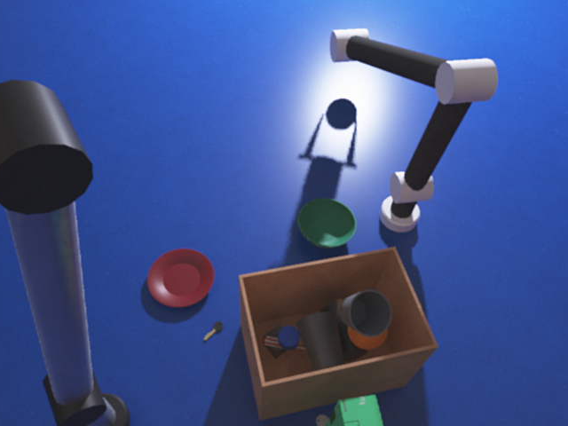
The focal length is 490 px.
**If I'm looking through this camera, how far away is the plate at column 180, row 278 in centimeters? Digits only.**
109.8

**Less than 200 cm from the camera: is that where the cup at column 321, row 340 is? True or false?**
True

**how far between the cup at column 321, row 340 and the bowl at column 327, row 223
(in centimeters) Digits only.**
38.5

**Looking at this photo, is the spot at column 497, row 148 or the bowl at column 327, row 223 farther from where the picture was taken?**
spot at column 497, row 148

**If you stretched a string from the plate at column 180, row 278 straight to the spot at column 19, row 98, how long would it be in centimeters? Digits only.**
76.6

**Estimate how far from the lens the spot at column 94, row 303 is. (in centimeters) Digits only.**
105.5

